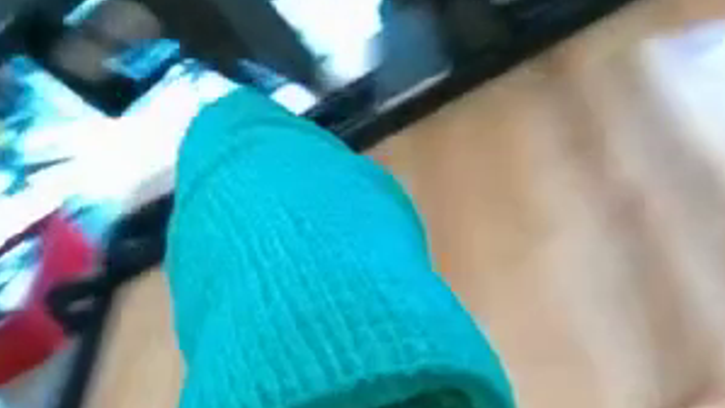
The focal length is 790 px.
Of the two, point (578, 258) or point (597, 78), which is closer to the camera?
point (578, 258)

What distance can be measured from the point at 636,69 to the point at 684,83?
37 millimetres

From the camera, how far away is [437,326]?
95 millimetres

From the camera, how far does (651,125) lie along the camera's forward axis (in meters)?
0.459

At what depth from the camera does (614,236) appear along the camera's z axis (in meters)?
0.414

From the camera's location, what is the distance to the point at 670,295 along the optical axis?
0.371 meters

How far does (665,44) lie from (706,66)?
0.040 m

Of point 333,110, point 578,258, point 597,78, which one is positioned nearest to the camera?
point 578,258

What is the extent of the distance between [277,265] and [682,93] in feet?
1.338

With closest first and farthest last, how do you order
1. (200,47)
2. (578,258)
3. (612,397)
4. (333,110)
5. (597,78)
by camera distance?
(200,47)
(612,397)
(578,258)
(597,78)
(333,110)

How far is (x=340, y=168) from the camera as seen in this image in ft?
0.430

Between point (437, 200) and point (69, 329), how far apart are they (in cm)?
36.9

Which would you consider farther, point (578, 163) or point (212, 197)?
point (578, 163)

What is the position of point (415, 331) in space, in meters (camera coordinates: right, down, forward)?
(0.006, 0.015, 0.093)

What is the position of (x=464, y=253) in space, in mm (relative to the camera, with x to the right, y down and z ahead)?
(56, 29, 465)

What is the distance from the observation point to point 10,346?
227.3 centimetres

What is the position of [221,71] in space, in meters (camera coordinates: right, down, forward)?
(-0.041, -0.038, 0.227)

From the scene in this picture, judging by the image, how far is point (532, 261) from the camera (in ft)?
1.420

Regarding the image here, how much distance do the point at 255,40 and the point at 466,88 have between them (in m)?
0.399

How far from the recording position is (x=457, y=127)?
1.847 feet

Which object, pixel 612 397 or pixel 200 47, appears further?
pixel 612 397

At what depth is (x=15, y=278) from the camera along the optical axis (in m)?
2.428
